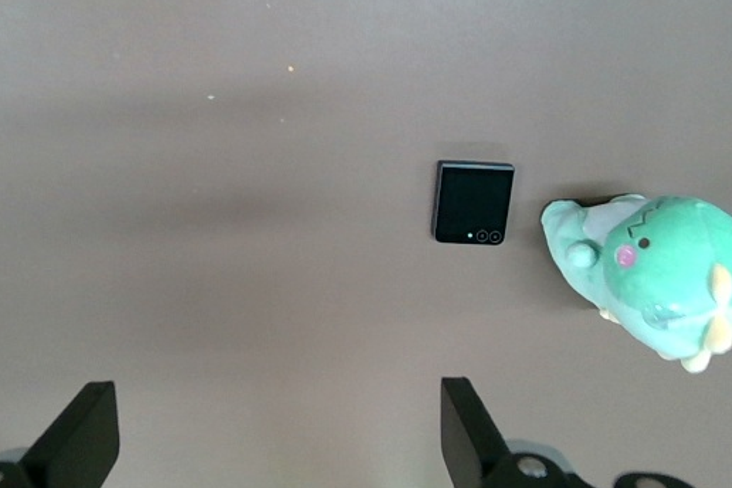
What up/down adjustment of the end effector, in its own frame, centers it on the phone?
Up by 1.6 centimetres
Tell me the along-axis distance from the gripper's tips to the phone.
Roughly 38.8 centimetres
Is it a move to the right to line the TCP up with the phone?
Yes
